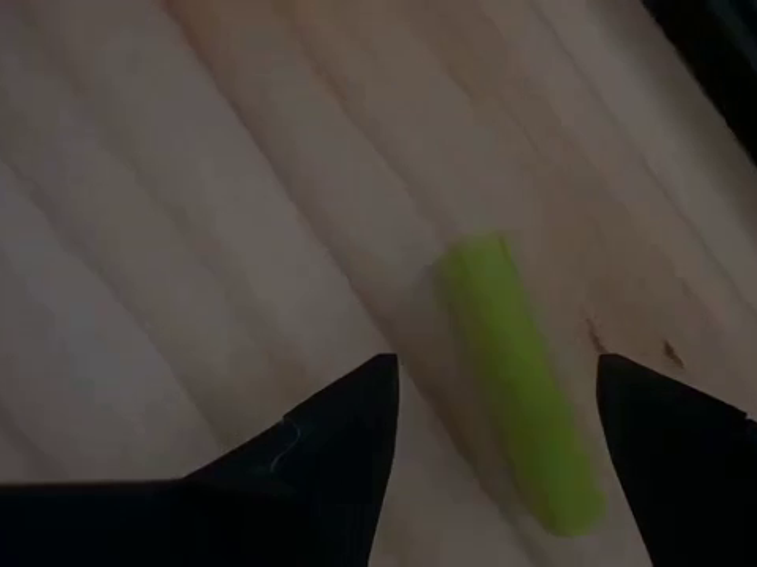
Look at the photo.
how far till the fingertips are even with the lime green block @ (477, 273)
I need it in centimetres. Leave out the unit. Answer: 3.8
